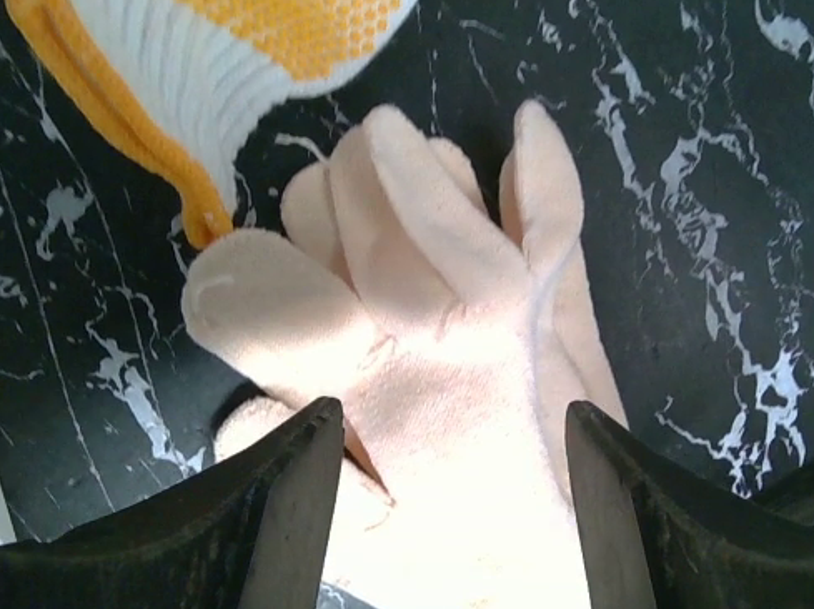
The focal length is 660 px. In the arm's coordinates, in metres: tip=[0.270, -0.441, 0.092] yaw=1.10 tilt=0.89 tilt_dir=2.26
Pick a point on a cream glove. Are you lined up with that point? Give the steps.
Cream glove: pixel (426, 351)
Going straight down, the gripper lands at: (377, 380)
Gap right in the picture ≈ 0.013 m
Gap up in the picture ≈ 0.009 m
Picture right, in the arm's axes = (cos(yaw), sin(yaw)) = (cos(1.10), sin(1.10)) = (0.454, 0.891)
Picture up, in the arm's axes = (-sin(yaw), cos(yaw)) = (-0.891, 0.454)
Move = gap right · picture right + gap up · picture up = 0.013 · (0.454, 0.891) + 0.009 · (-0.891, 0.454) = (-0.002, 0.016) m
New position = tip + move = (0.270, -0.441) + (-0.002, 0.016) = (0.268, -0.425) m
Distance to move = √((-0.002)² + 0.016²) = 0.016 m
Lined up (within 0.02 m)? 0.016 < 0.02, so yes
